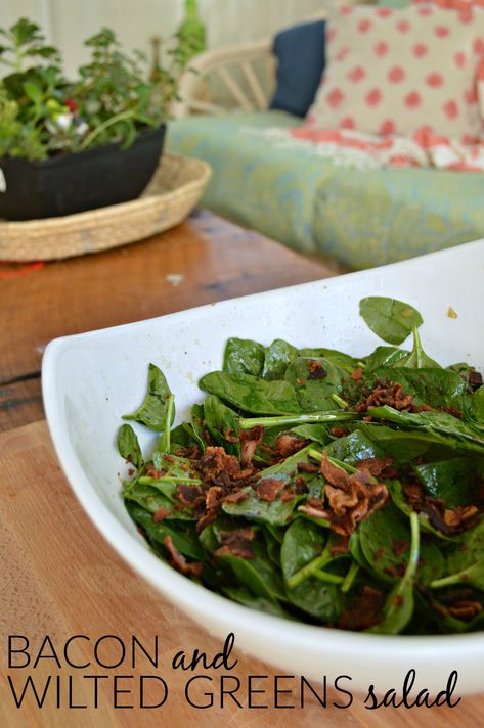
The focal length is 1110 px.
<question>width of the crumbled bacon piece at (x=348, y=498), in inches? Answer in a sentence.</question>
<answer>The physical width of the crumbled bacon piece at (x=348, y=498) comes out to 1.1 inches.</answer>
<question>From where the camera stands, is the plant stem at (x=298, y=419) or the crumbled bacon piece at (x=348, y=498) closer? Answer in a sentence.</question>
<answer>From the camera's viewpoint, the closer of the plant stem at (x=298, y=419) and the crumbled bacon piece at (x=348, y=498) is the crumbled bacon piece.</answer>
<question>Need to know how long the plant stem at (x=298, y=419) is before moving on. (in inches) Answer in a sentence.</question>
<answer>The physical length of the plant stem at (x=298, y=419) comes to roughly 2.1 inches.</answer>
